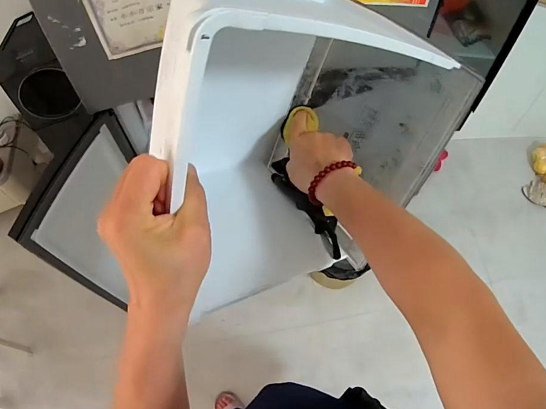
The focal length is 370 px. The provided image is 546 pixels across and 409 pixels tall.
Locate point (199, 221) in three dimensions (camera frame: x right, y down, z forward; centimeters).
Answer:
(-4.8, 1.1, 24.3)

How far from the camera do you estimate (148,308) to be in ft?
0.79

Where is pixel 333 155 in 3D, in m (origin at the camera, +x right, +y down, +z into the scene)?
(0.073, -0.062, 0.451)

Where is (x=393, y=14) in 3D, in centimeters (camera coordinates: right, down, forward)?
(24.5, -41.6, 68.6)

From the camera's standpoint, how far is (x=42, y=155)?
1519 millimetres

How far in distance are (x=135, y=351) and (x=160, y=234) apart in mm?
98

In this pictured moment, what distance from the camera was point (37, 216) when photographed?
2.303 feet

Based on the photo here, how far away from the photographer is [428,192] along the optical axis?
65.90 inches

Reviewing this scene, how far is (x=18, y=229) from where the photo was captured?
2.227 ft

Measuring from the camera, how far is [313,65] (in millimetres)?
505

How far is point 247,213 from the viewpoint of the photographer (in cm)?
50.2

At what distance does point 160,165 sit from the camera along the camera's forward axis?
0.22 m

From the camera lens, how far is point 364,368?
4.137 ft
